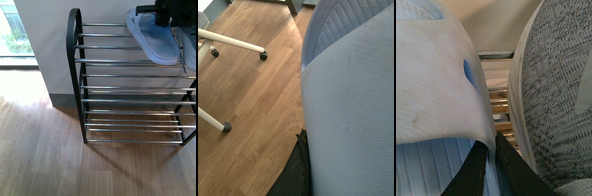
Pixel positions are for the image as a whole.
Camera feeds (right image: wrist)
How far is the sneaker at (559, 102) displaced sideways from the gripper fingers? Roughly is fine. 0.04m to the right to line up with the sneaker at (559, 102).
